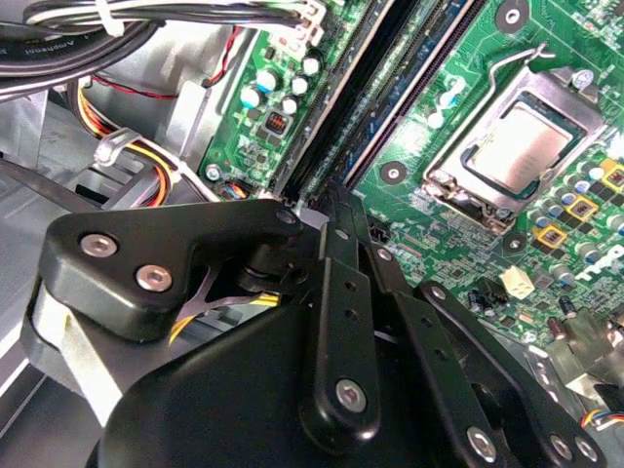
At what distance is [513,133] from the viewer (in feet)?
0.525

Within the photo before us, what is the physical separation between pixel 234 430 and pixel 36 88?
0.370 feet

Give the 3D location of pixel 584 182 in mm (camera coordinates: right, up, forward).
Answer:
(122, 21, 170)

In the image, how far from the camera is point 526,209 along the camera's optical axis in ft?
0.591

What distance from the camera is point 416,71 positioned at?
0.151 metres

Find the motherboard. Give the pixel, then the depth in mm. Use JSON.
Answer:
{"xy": [468, 58], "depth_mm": 150}

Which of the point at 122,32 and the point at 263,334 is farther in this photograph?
the point at 122,32

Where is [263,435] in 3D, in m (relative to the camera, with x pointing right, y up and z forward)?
(-0.007, -0.031, 0.058)

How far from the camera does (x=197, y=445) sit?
5.2 centimetres

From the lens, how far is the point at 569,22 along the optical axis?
14.1 centimetres

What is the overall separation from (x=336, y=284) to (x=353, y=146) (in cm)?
9.5

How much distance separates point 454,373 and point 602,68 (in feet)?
0.469

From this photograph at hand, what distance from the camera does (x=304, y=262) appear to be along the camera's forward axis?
0.111m

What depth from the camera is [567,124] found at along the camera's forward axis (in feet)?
0.514

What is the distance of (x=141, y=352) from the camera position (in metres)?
0.070

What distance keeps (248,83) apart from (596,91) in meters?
0.140

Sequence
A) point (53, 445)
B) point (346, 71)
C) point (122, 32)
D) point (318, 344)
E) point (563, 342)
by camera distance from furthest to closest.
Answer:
point (563, 342), point (53, 445), point (346, 71), point (122, 32), point (318, 344)

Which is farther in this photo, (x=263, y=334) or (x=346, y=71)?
(x=346, y=71)
